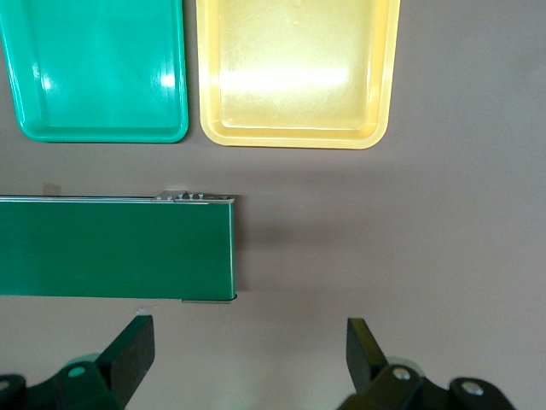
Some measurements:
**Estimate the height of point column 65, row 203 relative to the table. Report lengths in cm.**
7.0 cm

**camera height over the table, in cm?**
50.9 cm

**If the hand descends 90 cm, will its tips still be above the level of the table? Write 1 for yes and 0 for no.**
0

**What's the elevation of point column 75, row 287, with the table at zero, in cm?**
7.2 cm

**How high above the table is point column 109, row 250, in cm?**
7.0 cm

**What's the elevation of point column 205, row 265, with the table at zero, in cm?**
6.7 cm

